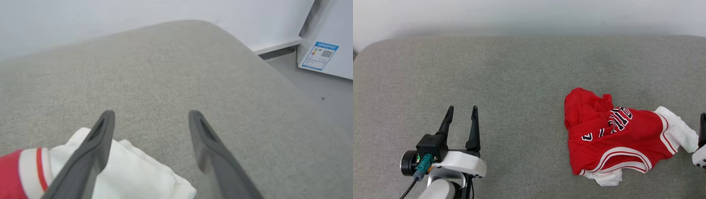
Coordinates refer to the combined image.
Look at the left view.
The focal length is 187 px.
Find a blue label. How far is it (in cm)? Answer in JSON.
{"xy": [320, 55], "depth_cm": 71.1}
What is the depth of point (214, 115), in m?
0.210
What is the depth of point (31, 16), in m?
0.463
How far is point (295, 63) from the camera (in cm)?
80.2
